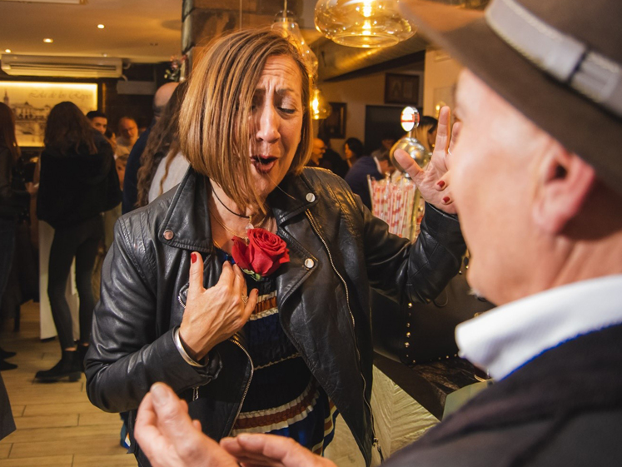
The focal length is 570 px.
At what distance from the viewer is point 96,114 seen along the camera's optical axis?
544 cm

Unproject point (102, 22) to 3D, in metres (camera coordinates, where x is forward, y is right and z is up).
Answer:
(7.84, -2.89, 2.93)

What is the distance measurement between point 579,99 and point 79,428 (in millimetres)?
3377

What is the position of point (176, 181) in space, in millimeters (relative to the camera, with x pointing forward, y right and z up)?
(2153, -508, 199)

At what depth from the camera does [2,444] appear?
301 cm

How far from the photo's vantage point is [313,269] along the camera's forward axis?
4.20ft

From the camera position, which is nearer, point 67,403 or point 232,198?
point 232,198

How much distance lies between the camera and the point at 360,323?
4.56ft

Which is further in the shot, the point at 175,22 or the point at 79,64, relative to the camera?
the point at 79,64

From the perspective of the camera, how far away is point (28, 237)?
4.76 m

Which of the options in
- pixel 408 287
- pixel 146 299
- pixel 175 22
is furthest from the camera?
pixel 175 22

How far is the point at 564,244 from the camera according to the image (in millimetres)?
500

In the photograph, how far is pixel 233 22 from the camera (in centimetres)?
530

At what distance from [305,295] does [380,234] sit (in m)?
0.34

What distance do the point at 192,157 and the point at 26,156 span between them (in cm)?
963

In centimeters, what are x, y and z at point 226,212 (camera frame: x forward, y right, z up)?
(137, -20, 5)

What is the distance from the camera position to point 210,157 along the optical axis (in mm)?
1254

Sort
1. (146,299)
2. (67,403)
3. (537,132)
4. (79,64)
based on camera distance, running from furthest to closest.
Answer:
(79,64), (67,403), (146,299), (537,132)

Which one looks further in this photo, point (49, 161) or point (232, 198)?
point (49, 161)

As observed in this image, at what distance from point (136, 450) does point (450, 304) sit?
1040mm

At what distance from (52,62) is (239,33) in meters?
11.2

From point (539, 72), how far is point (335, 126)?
1104 centimetres

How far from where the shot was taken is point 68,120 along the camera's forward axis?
11.8 feet
